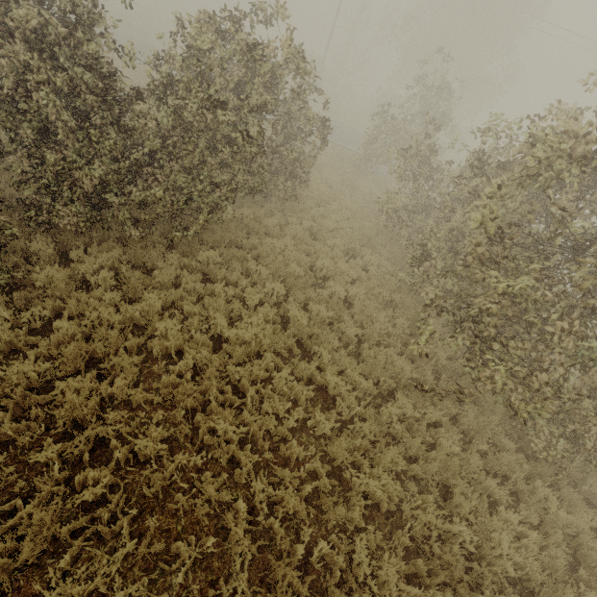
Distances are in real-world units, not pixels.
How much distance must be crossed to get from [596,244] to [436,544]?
4992 mm

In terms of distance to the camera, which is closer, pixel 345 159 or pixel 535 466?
pixel 535 466

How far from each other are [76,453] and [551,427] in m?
8.31

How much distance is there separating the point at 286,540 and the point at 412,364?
4.55 m

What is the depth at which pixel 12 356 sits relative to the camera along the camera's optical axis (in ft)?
17.0

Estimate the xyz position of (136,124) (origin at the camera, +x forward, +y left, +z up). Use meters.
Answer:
(6.42, 3.38, 3.64)

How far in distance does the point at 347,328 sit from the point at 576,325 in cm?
430

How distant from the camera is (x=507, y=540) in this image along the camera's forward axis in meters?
4.92

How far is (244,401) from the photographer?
5795mm

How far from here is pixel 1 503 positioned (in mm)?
3875

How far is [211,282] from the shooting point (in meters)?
7.92

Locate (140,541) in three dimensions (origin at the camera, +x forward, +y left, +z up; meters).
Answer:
(4.00, 2.05, -3.16)

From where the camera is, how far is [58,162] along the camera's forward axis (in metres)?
5.93

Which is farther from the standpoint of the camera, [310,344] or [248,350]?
[310,344]

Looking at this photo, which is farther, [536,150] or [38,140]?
[38,140]

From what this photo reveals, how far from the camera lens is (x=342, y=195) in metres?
13.9

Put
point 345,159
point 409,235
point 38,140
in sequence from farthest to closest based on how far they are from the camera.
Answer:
point 345,159 > point 409,235 > point 38,140

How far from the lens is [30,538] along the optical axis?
360 centimetres

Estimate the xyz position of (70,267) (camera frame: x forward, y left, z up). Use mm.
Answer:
(6599, 4897, 664)

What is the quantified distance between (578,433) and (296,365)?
5.35 metres

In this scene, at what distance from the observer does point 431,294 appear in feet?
24.5

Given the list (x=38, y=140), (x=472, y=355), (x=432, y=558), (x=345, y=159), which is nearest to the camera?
(x=432, y=558)
